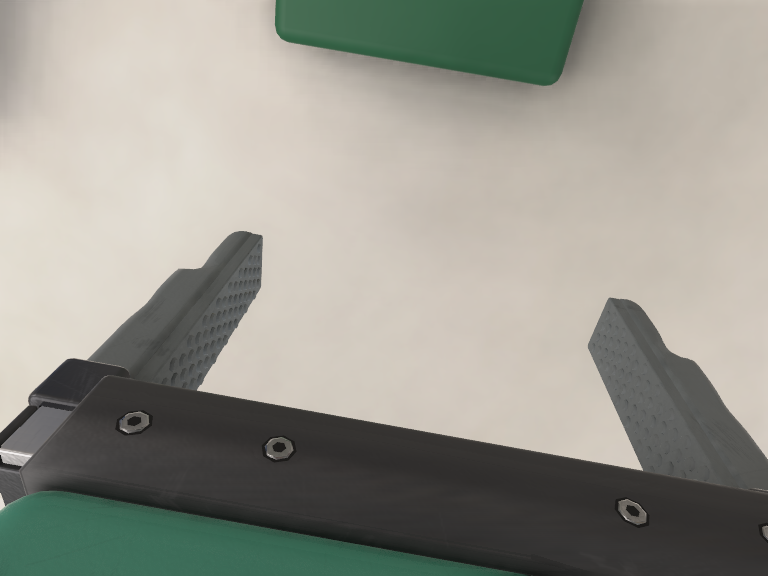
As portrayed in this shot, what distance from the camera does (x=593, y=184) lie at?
0.214 metres

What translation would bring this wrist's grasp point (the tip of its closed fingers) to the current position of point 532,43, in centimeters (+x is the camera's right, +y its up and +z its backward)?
(3.4, 8.1, 0.1)

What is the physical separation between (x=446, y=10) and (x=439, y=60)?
15 millimetres

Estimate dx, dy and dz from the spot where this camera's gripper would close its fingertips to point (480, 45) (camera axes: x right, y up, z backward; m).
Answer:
(0.017, 0.081, -0.001)

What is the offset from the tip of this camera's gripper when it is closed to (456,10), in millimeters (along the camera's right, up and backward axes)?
(8, 90, 3)

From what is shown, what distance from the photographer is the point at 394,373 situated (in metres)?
0.274

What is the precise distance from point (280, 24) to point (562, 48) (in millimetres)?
94

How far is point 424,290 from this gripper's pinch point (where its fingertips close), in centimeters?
8.3

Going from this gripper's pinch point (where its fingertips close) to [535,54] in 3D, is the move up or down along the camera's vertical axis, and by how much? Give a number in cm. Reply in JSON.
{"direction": "up", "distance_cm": 7.8}

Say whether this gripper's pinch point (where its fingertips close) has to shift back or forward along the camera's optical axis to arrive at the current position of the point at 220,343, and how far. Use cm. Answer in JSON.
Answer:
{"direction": "back", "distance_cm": 3.1}

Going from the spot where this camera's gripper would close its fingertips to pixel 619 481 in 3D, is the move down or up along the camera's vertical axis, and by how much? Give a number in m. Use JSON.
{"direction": "down", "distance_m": 0.028}

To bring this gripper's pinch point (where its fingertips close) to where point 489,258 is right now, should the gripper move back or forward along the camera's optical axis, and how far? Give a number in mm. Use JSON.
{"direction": "forward", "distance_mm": 71}

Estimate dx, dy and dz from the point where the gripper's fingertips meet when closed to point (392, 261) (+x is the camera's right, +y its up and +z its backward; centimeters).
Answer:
(-1.1, 1.4, -7.6)

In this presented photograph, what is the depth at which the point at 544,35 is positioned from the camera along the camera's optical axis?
162 mm

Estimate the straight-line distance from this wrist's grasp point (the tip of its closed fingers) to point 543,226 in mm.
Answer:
88

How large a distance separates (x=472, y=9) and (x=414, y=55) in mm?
23

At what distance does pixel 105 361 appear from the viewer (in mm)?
98

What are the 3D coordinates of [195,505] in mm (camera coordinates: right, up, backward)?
(-23, -27, -62)

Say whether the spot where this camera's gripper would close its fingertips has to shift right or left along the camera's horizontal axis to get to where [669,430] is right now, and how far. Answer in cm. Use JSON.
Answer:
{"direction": "right", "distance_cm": 5.0}

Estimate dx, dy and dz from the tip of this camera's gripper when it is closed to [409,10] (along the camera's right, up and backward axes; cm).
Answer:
(-0.7, 9.1, 0.2)
